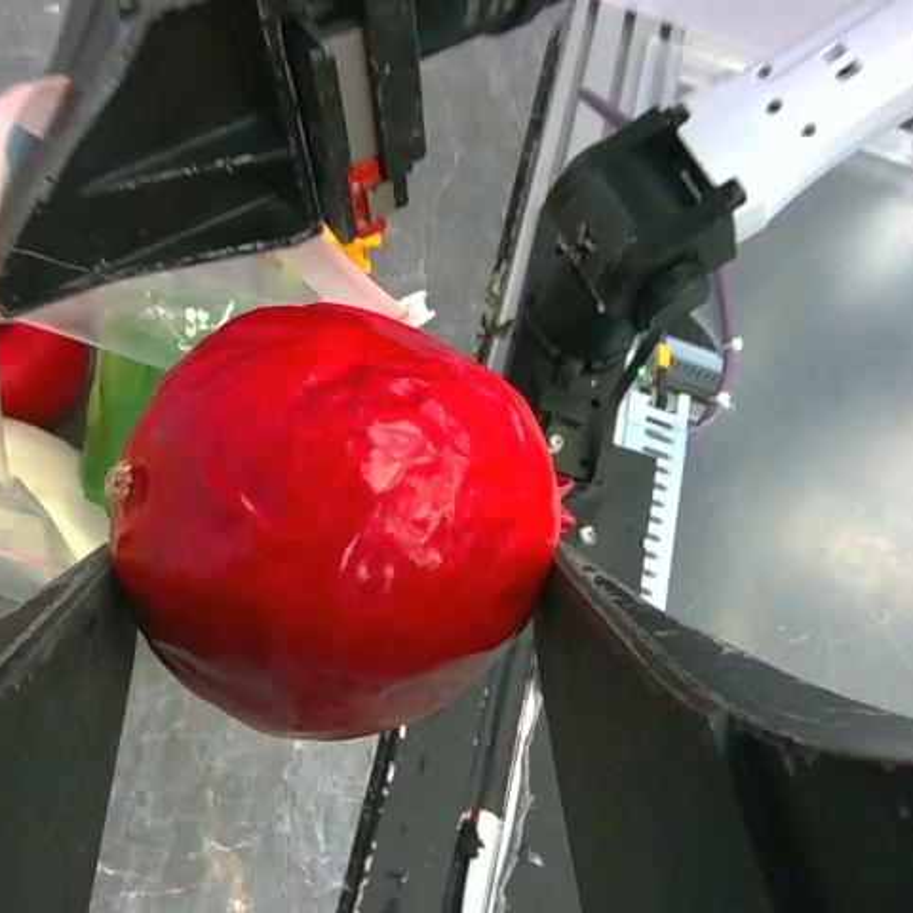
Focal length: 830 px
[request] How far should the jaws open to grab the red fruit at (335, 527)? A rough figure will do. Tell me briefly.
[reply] 7 centimeters wide.
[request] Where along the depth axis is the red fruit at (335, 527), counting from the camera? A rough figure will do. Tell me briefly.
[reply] Around 11 centimeters.
